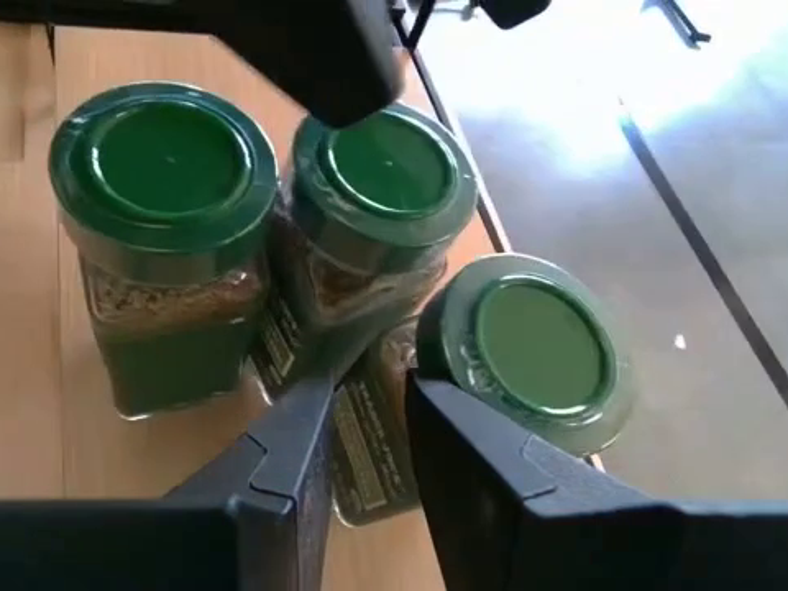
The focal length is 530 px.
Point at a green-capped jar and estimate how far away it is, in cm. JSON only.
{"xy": [161, 155], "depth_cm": 10.7}
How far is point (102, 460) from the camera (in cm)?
17.5
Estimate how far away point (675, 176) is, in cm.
174.4
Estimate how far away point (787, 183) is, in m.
1.88
